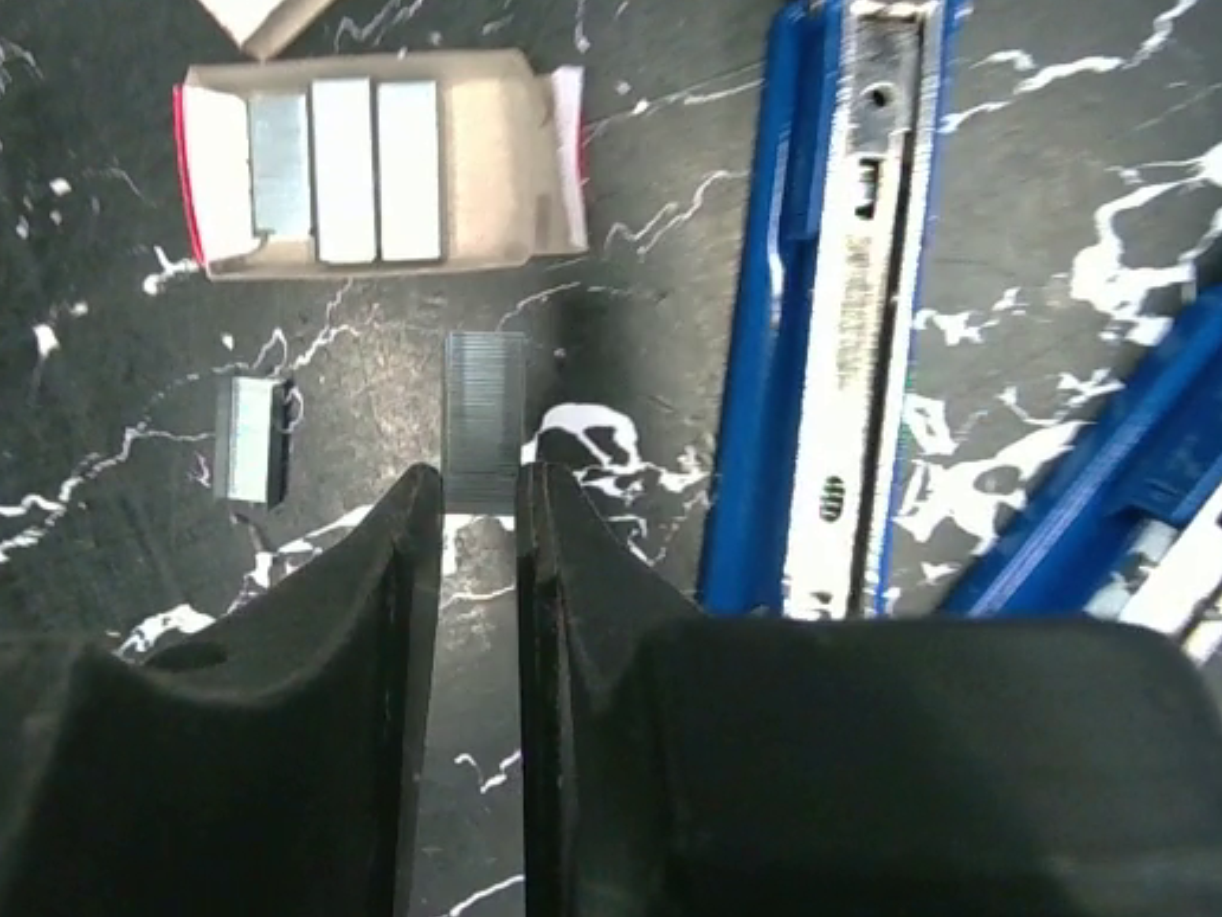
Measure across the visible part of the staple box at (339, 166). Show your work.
True span ≈ 8.2 cm
Opposite edges: (180, 173), (579, 156)
Span in pixels = √((579 − 180)² + (173 − 156)²) = 399 px
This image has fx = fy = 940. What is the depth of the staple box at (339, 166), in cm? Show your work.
Depth = focal length × true span / span in pixels = 940 × 8.2 / 399 = 19.3 cm
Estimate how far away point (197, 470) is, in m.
0.208
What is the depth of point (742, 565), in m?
0.189
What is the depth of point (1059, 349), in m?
0.186
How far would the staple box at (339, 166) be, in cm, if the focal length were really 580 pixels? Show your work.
Depth = focal length × true span / span in pixels = 580 × 8.2 / 399 = 11.9 cm
